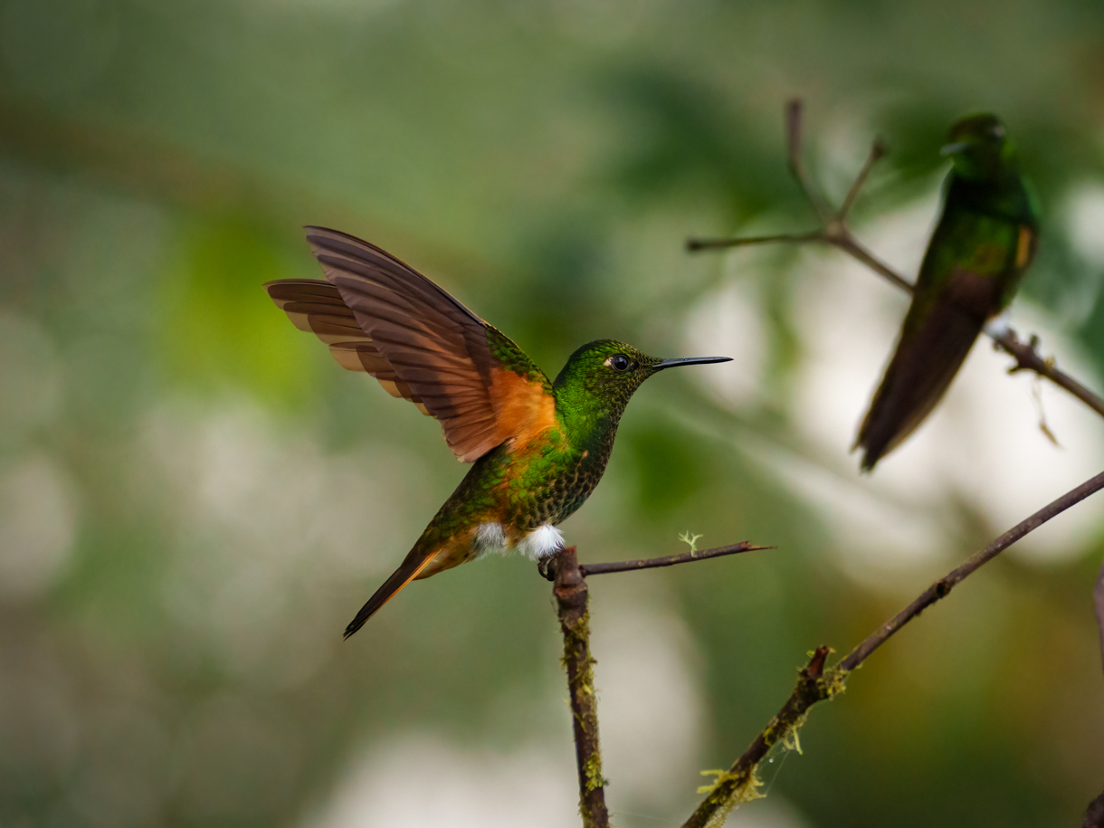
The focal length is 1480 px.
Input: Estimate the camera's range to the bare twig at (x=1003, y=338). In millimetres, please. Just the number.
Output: 411
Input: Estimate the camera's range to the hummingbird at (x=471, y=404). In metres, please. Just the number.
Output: 0.318
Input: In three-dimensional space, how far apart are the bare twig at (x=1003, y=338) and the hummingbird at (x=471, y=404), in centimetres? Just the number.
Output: 16.1
